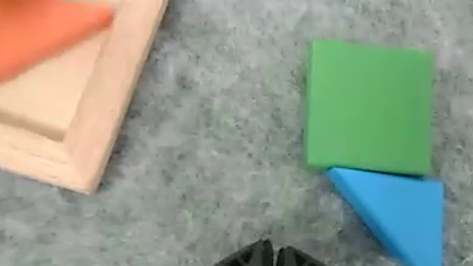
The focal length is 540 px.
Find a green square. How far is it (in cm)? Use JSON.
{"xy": [368, 107], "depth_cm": 15.1}
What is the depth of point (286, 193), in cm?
15.1
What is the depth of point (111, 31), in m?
0.135
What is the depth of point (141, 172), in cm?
14.1
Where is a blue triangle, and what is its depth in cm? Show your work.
Pixel: (400, 222)
Edge pixels: (377, 240), (442, 186)
Span in the image = sqrt((442 - 377)**2 + (240 - 186)**2) = 85 px
True span ~ 2.5 cm
Depth = focal length * true span / span in the image = 540 * 2.5 / 85 = 15.9 cm
